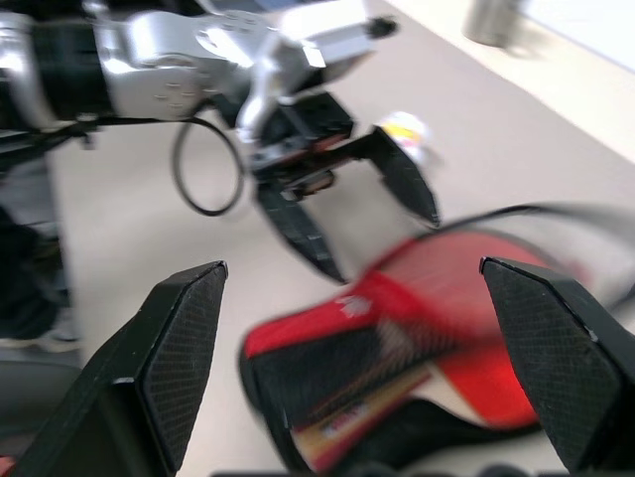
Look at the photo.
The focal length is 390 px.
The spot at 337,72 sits 218 millimeters from the camera.
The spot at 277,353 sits 290 millimeters from the camera.
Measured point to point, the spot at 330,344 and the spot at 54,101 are 240 millimeters apart.
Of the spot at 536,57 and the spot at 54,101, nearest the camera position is the spot at 54,101.
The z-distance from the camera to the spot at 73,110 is 236 millimeters.
